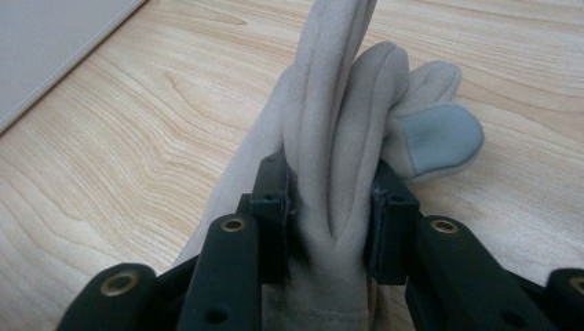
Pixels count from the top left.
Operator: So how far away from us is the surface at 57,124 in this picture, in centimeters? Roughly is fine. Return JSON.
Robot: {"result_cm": 19}
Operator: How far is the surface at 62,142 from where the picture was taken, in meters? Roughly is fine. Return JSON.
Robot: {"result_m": 0.18}
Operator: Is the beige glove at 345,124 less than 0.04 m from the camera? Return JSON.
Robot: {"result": false}
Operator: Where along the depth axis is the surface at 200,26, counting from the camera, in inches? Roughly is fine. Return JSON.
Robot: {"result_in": 8}
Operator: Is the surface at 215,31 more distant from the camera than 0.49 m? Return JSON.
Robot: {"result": false}
